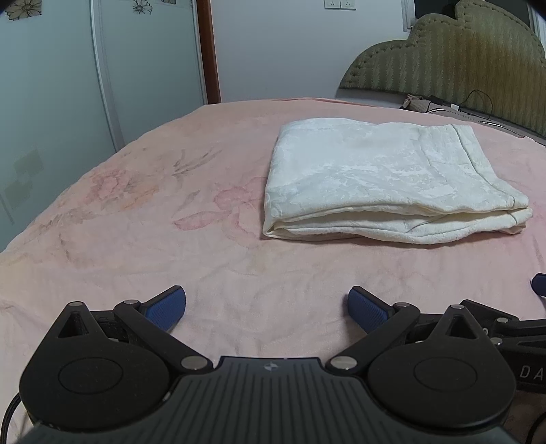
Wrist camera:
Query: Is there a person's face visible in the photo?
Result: No, no face is visible.
Query: Please estimate how far the cream-white pants near (382,178) lies from the pink floral bedspread near (143,205).
Result: 8.6 in
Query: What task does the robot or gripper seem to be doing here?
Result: Folding a piece of cloth
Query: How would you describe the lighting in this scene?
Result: Bright and fairly even
